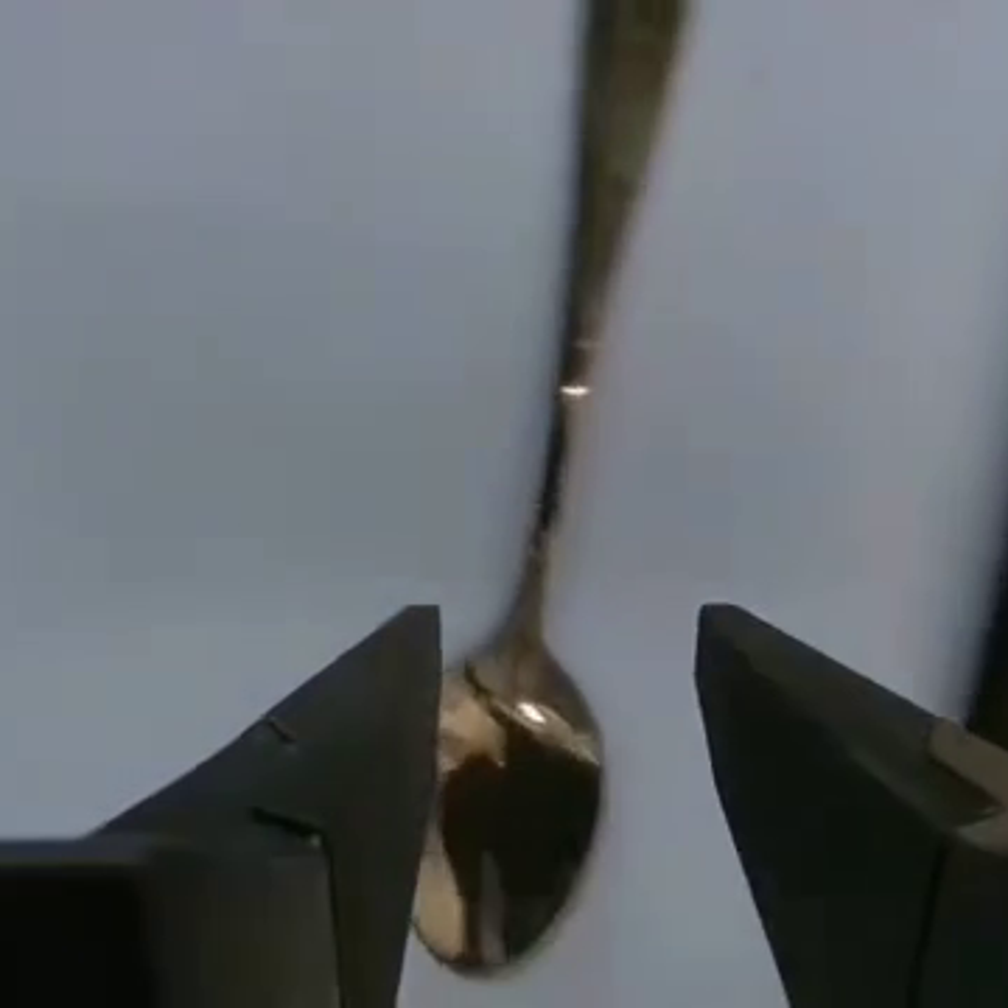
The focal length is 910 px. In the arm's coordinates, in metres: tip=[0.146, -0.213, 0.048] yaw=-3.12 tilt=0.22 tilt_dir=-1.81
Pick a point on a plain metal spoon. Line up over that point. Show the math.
Plain metal spoon: pixel (519, 760)
Going straight down, the gripper lands at: (546, 560)
Gap right in the image: about -0.005 m
Gap up in the image: about -0.037 m
Image right, in the arm's axes = (cos(yaw), sin(yaw)) = (cos(-3.12), sin(-3.12)) = (-1.000, -0.022)
Image up, in the arm's axes = (-sin(yaw), cos(yaw)) = (0.022, -1.000)
Move = gap right * image right + gap up * image up = -0.005 * (-1.000, -0.022) + (-0.037) * (0.022, -1.000) = (0.004, 0.037) m
New position = tip + move = (0.146, -0.213) + (0.004, 0.037) = (0.150, -0.176) m
Distance to move = sqrt(0.004^2 + 0.037^2) = 0.037 m
Already lined up (within 0.02 m)? 0.037 >= 0.02, so no
